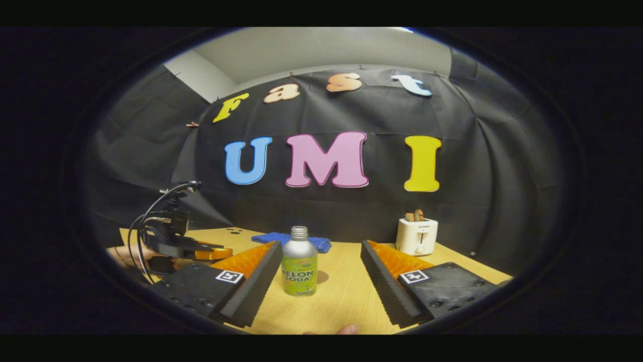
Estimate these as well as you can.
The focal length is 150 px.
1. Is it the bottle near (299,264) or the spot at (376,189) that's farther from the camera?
the spot at (376,189)
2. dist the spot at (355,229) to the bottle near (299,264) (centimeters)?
about 45.1 centimeters
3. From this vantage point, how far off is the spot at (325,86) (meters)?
about 0.624 meters
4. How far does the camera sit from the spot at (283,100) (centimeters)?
about 67.7 centimeters
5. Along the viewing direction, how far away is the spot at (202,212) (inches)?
about 26.3 inches
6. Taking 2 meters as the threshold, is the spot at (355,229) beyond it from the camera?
no
